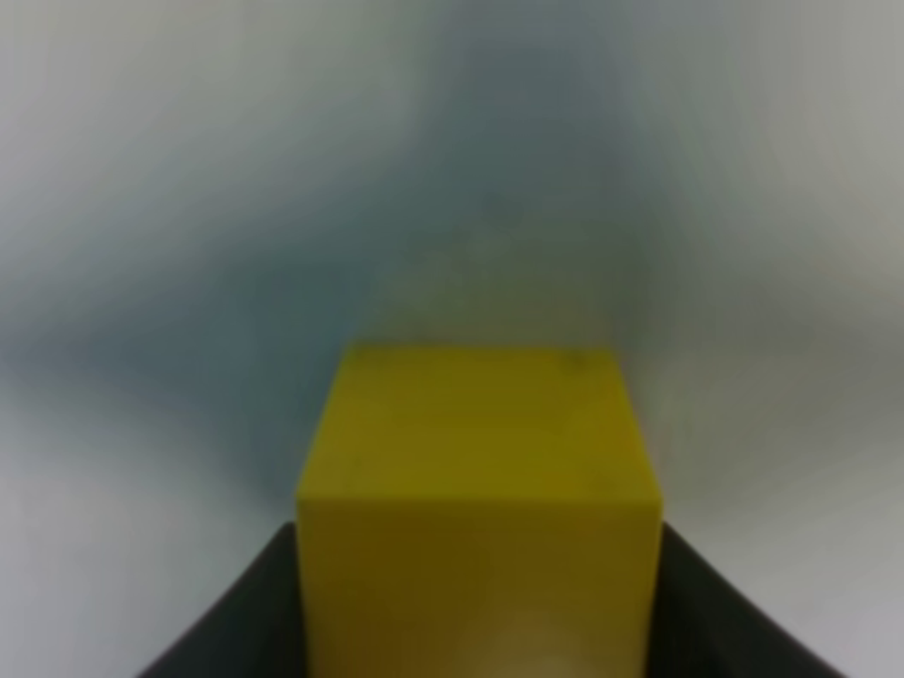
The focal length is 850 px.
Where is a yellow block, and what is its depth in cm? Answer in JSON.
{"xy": [482, 502], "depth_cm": 9.5}
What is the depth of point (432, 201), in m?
0.12
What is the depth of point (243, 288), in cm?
13.0
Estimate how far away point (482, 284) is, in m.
0.13
